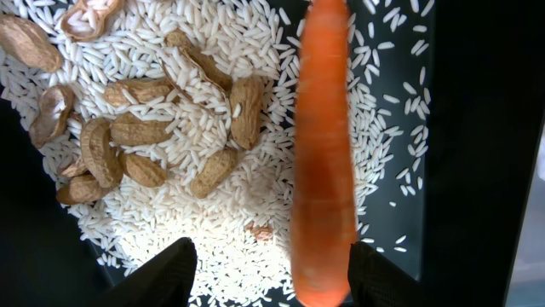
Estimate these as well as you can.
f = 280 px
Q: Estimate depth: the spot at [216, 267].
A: 14.7 cm
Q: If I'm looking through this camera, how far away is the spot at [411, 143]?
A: 12.6 cm
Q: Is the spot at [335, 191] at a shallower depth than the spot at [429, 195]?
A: yep
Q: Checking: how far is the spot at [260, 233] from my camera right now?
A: 13.6 cm
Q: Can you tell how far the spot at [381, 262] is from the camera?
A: 7.5 cm
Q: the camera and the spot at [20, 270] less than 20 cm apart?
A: yep
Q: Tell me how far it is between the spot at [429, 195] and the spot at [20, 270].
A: 18.3 cm
